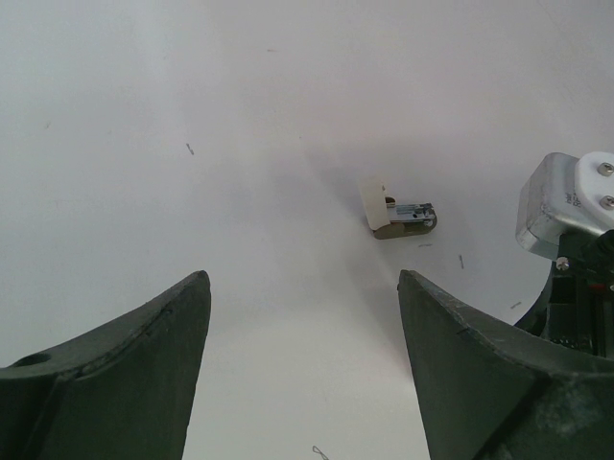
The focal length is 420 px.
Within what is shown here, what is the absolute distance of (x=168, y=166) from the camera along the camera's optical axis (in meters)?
0.337

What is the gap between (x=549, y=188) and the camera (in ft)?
0.523

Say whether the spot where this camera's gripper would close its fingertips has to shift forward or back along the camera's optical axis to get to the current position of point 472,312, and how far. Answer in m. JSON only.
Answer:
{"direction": "back", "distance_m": 0.046}

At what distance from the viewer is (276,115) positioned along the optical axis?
1.270 feet

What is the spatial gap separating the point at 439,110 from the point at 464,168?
2.91 inches

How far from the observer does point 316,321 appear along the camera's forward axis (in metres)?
0.304

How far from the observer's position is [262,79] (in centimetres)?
40.4

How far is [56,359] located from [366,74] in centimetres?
42.6

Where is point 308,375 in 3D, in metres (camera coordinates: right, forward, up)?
(0.001, 0.285, -0.100)

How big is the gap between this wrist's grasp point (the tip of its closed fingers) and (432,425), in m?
0.062

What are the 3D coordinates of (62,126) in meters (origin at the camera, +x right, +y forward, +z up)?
(-0.197, 0.333, 0.084)

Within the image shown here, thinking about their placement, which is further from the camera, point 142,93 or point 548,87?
point 548,87

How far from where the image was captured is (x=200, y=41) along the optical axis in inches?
16.09

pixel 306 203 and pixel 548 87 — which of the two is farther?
pixel 548 87

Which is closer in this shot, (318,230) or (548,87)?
(318,230)

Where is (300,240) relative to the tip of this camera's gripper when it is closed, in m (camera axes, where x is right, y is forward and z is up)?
(-0.004, 0.183, 0.010)

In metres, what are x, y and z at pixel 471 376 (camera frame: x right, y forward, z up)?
(0.034, 0.083, -0.030)

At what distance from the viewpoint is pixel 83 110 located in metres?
0.344

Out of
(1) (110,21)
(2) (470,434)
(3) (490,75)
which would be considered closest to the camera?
(2) (470,434)

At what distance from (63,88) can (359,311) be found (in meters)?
0.308

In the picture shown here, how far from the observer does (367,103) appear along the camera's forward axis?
41.9 cm

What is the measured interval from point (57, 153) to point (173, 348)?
0.925ft

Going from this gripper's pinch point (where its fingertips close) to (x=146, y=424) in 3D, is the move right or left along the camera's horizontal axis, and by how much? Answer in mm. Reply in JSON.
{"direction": "left", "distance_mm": 34}

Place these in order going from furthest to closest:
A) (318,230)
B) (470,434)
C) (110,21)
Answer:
(110,21), (318,230), (470,434)

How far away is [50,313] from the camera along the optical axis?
0.268 m

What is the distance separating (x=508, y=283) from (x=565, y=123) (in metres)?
0.244

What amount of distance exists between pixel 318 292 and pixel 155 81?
240 millimetres
